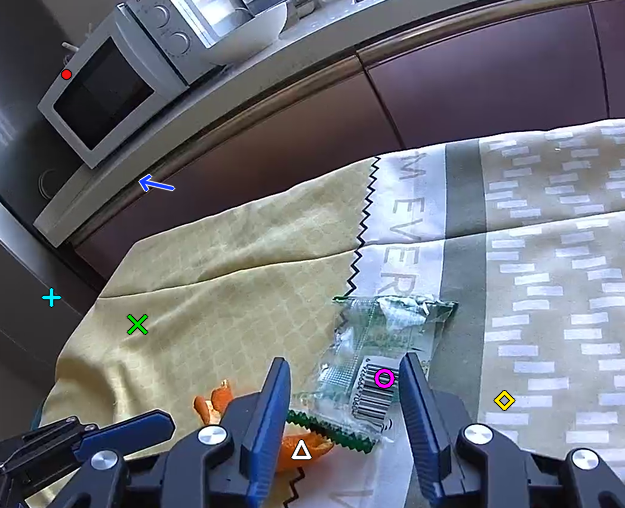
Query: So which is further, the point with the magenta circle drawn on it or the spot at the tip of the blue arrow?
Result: spot at the tip of the blue arrow
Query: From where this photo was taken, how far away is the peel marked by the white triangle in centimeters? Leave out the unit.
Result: 13.0
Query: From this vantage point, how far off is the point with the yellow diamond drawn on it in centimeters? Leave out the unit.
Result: 11.4
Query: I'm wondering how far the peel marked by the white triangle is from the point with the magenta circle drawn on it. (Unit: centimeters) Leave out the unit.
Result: 4.5
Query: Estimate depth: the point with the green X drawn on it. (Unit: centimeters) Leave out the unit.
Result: 30.1
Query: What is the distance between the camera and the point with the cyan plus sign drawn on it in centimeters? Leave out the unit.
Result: 69.5
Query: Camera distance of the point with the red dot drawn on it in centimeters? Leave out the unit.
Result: 61.7
